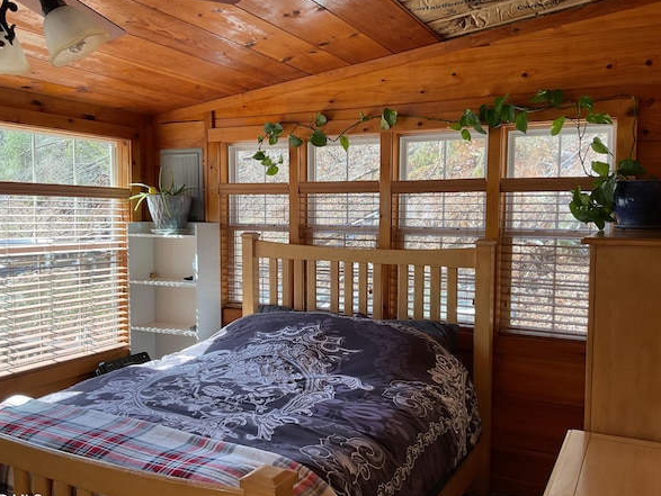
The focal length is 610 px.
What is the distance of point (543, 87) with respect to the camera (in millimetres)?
2882

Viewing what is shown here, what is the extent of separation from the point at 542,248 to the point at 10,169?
2726 millimetres

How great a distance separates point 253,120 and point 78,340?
1.65m

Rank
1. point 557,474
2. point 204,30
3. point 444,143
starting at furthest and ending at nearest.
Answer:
point 444,143 → point 204,30 → point 557,474

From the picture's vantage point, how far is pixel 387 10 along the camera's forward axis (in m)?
2.50

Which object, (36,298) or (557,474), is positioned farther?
(36,298)

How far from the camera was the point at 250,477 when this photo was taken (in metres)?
1.35

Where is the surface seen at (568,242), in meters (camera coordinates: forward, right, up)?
(2.86, 1.11, 0.03)

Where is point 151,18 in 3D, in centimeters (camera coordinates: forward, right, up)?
(246, -71, 91)

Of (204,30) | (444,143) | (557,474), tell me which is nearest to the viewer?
(557,474)

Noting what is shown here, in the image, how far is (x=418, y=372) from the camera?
259 centimetres

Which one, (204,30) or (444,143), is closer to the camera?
(204,30)

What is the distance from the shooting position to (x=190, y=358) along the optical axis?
2.95m

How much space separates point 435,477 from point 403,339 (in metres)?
0.65

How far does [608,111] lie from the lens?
8.94 feet

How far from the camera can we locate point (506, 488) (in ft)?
9.92

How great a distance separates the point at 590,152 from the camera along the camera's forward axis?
9.30 feet

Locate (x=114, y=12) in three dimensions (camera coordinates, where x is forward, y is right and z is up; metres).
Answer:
(2.37, -0.82, 0.90)

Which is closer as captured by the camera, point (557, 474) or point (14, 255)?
point (557, 474)

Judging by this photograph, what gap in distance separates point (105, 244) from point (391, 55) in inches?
80.3

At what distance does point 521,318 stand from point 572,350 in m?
0.28

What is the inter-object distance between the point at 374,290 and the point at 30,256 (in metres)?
1.85

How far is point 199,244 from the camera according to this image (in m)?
3.67
